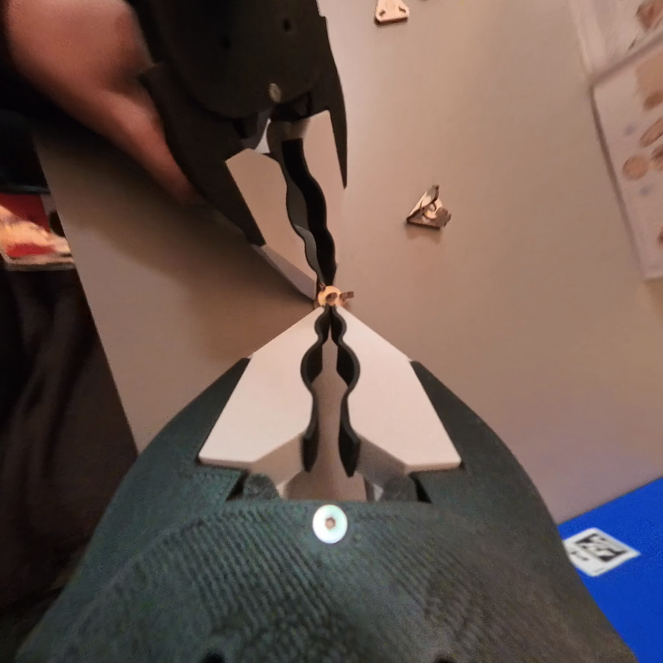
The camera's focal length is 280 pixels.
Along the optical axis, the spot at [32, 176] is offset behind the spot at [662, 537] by 2.0 inches.
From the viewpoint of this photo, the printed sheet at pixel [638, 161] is 9.5 inches away.
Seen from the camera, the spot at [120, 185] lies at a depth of 7.3 inches.
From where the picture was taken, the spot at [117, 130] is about 5.2 inches away.
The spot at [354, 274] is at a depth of 8.4 inches.
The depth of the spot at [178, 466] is 2.5 inches.
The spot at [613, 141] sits 9.8 inches from the camera.
